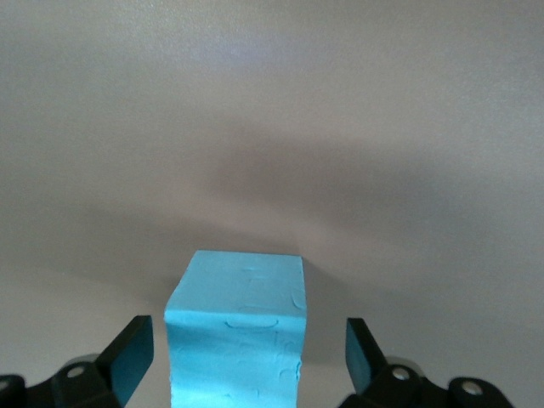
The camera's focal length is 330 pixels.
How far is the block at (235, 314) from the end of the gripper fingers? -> Looks like 3 cm.
